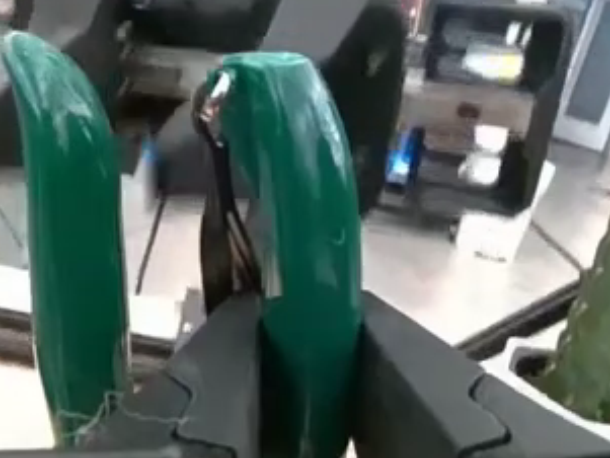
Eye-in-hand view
How much distance separates the camera from the shears near 286,217? Answer in a sentence. It's about 8.5 cm away.
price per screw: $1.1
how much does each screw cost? $1.1
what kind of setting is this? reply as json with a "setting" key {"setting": "indoor room"}
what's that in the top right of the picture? it's a dark shelf unit with open compartments and a few items inside.
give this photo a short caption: gripper holding a glossy curved handle
